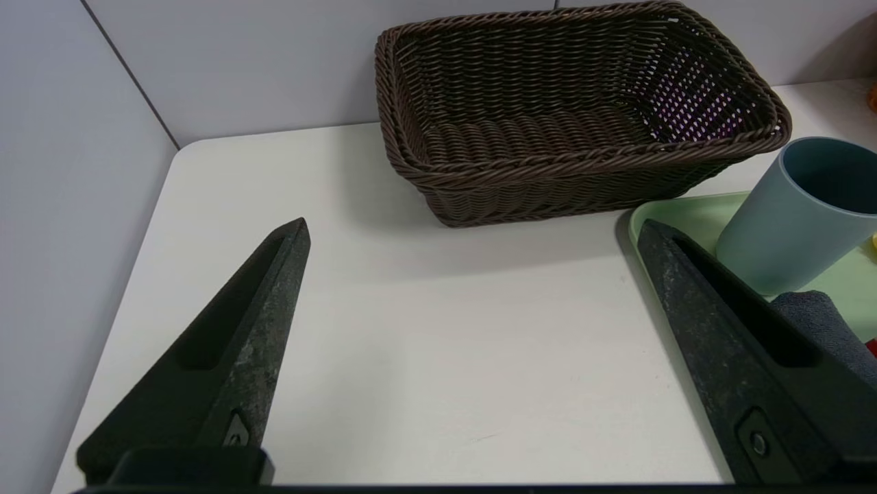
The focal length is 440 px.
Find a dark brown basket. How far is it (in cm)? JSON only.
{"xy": [564, 112], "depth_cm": 46.3}
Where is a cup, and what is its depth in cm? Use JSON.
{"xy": [805, 218], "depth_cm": 26.9}
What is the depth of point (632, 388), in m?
0.301
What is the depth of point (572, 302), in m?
0.343
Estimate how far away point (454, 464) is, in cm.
27.8
